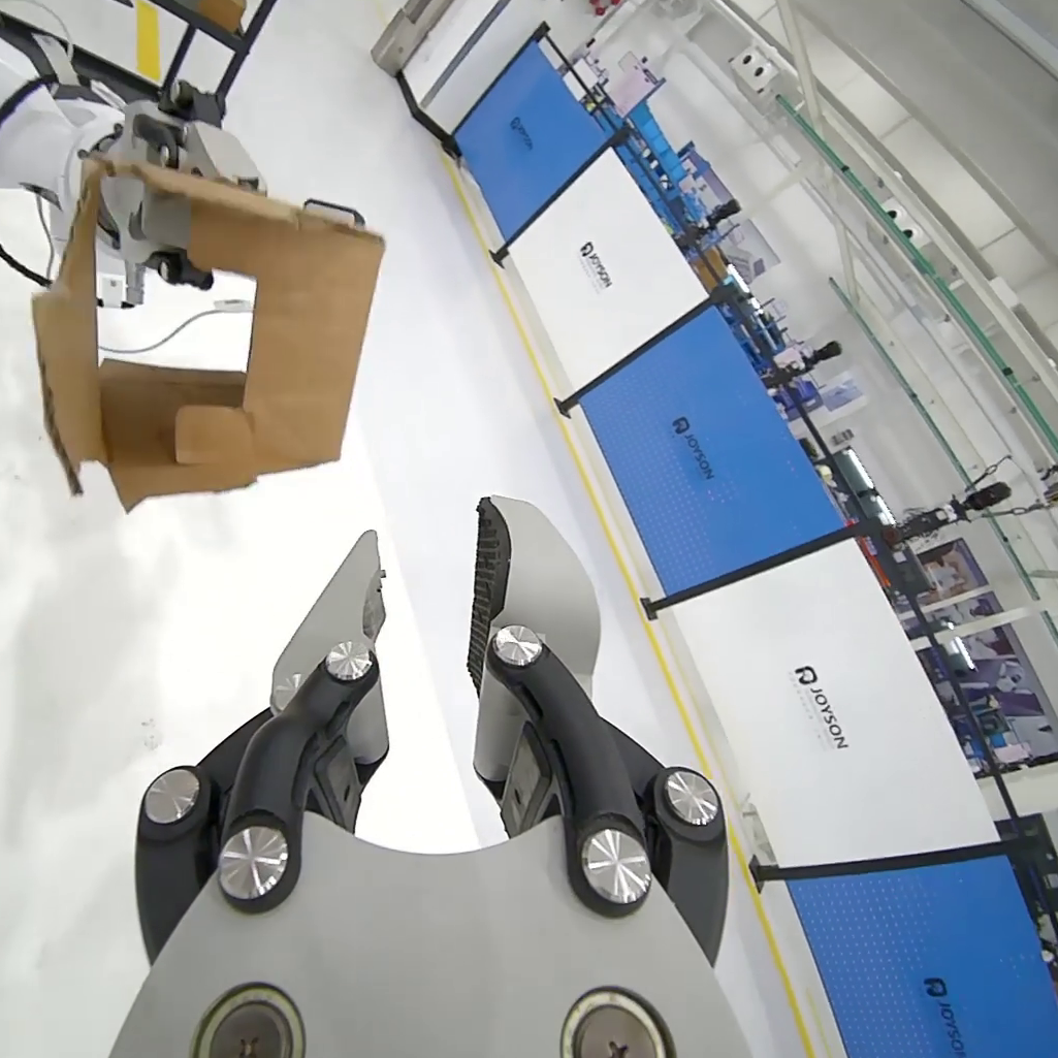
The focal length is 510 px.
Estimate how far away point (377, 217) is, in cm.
244.1
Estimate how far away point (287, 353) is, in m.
0.164
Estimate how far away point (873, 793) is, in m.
2.105
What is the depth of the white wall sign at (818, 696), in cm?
216.7
